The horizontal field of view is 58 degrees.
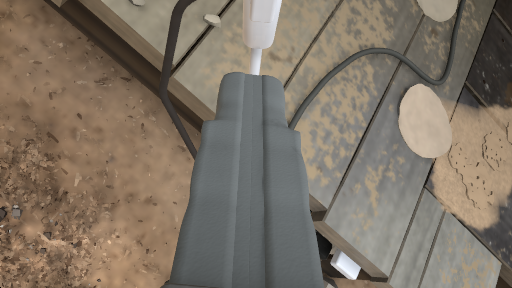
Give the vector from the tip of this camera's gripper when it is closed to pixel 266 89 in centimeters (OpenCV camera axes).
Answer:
(0.5, 0.0, -1.6)

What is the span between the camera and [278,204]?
0.10m

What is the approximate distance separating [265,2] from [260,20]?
0.01 m

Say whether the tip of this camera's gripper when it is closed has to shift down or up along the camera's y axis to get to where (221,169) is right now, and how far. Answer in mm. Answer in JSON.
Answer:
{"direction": "down", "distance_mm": 23}

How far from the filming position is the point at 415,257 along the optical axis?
549mm

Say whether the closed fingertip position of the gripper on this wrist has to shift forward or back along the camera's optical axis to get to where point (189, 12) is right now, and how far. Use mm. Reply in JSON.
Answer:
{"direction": "forward", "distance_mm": 287}

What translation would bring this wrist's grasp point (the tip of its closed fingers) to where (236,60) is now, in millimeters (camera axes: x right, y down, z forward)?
(-18, -67, 305)

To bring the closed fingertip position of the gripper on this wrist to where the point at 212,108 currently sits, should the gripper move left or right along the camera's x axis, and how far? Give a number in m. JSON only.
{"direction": "left", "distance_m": 0.040}

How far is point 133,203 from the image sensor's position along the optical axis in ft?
2.11

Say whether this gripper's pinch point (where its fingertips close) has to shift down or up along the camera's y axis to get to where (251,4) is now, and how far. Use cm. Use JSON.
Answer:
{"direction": "up", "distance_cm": 4.2}

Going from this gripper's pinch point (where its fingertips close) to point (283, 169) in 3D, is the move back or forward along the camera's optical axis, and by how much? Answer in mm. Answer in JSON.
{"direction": "back", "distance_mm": 55}

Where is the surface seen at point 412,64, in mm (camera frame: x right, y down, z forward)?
(203, -103, 603)

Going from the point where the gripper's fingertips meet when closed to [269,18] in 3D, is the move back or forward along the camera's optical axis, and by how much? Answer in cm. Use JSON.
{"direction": "forward", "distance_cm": 4.0}

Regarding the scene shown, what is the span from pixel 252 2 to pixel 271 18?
0.01m

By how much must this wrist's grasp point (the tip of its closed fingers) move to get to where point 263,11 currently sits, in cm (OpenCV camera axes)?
(0.5, -4.0, 3.5)

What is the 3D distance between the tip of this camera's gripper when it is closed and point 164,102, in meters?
0.19

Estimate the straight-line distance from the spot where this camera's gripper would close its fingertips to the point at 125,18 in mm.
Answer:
293

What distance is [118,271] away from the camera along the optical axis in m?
0.61

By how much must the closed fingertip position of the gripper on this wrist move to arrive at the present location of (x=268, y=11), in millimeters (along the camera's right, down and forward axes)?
(7, -40, 35)
